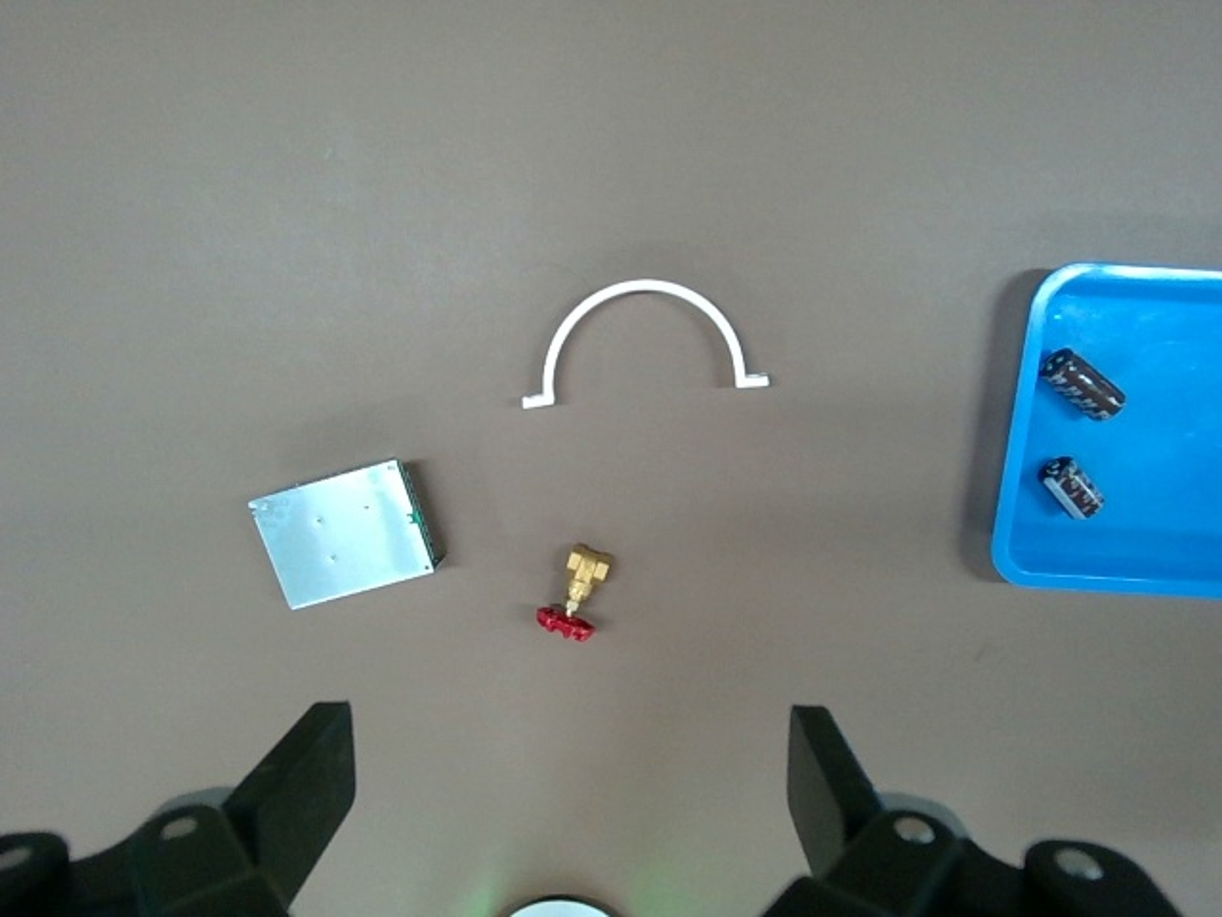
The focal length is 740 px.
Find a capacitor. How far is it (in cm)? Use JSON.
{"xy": [1093, 392], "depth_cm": 58.1}
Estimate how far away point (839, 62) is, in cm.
56.2
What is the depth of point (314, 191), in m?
0.586
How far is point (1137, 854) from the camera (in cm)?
69.9
